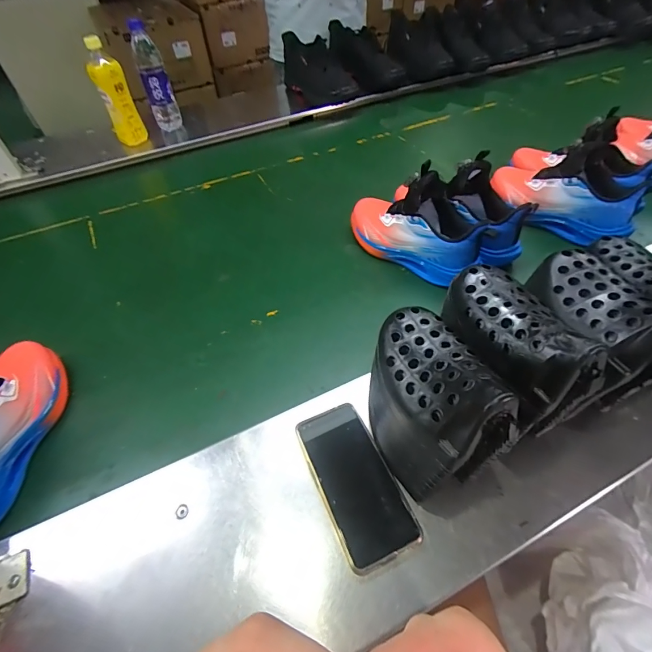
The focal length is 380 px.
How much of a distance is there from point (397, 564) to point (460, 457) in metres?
0.143

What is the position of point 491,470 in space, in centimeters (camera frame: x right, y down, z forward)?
(17.8, 15.5, 40.4)

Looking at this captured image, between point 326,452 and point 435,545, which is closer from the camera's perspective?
point 435,545

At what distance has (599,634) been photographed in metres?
0.404

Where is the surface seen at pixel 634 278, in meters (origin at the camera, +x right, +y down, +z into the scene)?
(0.345, -0.054, 0.420)

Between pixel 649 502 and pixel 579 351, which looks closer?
pixel 579 351

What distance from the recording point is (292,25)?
1270 millimetres

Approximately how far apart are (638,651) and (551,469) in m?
0.176

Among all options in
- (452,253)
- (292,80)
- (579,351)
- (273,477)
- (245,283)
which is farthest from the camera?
(292,80)

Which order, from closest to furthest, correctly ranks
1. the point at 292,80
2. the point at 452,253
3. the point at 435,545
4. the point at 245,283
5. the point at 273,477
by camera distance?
the point at 435,545, the point at 273,477, the point at 452,253, the point at 245,283, the point at 292,80

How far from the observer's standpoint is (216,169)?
3.740 feet

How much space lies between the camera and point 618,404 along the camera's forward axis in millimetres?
452

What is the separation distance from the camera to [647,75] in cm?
124.5

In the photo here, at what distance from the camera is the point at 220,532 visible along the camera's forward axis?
0.375 metres

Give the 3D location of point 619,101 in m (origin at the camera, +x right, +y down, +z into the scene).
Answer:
(0.891, -0.681, 1.138)

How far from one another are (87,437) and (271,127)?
1005mm

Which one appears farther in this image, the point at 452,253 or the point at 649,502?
the point at 649,502

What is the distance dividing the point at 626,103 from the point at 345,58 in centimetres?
86.7

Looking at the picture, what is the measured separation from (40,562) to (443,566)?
0.390 meters

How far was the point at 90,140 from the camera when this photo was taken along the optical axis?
1088 mm

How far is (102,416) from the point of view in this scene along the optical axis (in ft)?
1.611

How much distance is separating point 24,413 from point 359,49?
50.99 inches

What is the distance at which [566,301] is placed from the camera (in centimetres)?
39.2
